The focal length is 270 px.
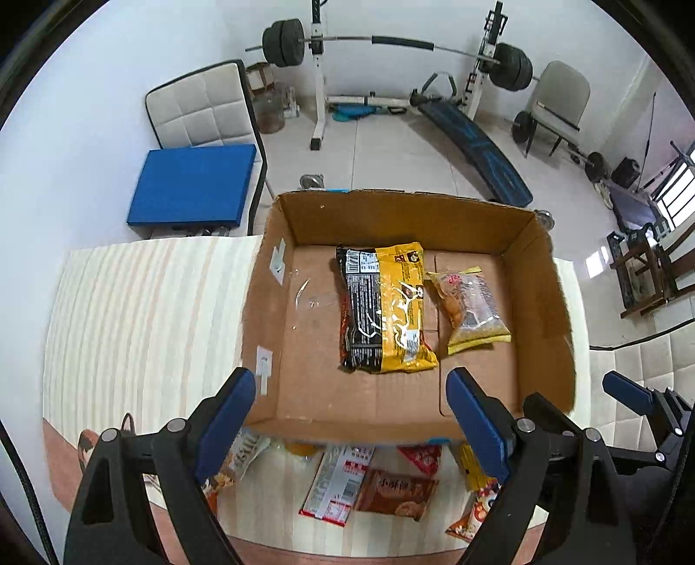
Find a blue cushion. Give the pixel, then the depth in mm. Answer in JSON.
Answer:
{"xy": [190, 186], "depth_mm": 730}

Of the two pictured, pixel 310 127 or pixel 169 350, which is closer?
pixel 169 350

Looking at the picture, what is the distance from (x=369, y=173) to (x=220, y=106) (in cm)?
90.5

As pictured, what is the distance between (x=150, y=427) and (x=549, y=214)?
173.6 cm

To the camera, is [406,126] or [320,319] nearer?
[320,319]

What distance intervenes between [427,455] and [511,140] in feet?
7.142

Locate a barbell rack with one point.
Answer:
[402,43]

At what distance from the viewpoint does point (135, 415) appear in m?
0.303

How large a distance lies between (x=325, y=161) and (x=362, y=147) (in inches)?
10.36

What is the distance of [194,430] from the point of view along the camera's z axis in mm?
67

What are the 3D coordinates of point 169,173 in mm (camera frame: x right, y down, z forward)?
(-630, -429, 725)

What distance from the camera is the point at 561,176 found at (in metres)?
1.416

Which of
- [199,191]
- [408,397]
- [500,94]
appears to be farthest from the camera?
[500,94]

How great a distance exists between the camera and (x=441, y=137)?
5.034ft

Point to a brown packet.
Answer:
(398, 493)

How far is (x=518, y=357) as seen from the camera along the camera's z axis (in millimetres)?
310

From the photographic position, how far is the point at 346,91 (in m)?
1.542

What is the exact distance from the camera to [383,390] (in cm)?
31.8

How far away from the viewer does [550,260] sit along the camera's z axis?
0.248 metres

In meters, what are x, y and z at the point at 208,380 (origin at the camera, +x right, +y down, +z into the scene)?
(-0.196, 0.120, 0.331)

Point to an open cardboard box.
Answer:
(278, 299)

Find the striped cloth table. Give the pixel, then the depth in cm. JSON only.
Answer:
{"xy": [143, 321], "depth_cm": 36.5}
